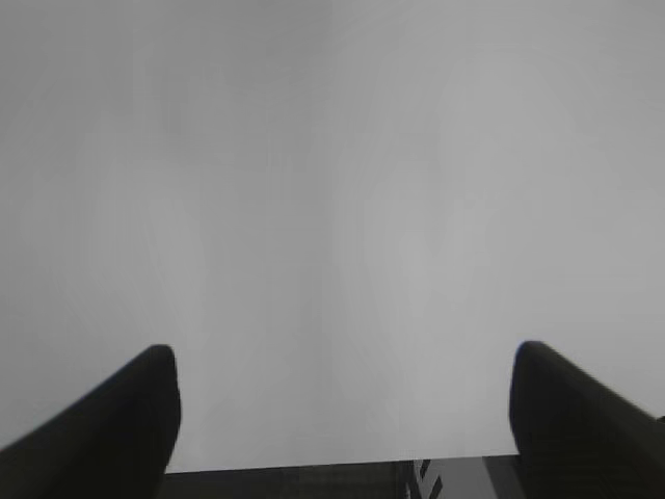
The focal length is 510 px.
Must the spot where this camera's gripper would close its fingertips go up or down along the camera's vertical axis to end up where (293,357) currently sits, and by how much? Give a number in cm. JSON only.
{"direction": "down", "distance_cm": 3.8}

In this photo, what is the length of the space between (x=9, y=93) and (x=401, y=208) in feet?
0.710

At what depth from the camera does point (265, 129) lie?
271mm

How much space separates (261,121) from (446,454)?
0.225 meters

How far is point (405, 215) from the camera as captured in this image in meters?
0.279

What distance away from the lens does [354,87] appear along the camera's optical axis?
0.263m

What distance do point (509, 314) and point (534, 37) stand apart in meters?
0.147

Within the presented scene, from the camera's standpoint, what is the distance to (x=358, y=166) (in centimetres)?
27.4

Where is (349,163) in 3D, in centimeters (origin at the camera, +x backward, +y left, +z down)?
(-27.3, -0.9, -3.7)

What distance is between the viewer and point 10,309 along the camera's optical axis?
0.303 metres

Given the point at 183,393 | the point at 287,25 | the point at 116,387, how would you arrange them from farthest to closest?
the point at 183,393 → the point at 287,25 → the point at 116,387

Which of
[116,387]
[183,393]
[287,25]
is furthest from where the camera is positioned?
[183,393]

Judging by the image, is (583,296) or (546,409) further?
(583,296)

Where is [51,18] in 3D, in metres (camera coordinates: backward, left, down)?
(-0.261, 0.142, -0.108)

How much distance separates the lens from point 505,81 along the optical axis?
0.259m

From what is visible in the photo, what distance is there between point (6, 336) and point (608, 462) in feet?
1.079

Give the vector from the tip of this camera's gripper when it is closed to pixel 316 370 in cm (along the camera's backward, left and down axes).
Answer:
(-18.4, 1.2, 4.7)

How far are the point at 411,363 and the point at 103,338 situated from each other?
183 millimetres

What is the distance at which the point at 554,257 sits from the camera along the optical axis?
28.1 cm

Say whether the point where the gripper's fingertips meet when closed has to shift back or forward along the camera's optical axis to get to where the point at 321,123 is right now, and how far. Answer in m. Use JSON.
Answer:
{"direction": "forward", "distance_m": 0.149}

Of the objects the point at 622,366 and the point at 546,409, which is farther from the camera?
the point at 622,366

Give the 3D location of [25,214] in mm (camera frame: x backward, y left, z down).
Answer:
(-288, 172, -10)

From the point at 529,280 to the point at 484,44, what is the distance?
0.420 feet

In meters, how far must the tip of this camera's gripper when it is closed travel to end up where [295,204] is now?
0.170

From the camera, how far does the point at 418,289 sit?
0.950 feet

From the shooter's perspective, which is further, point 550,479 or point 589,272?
point 589,272

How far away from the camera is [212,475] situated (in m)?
0.325
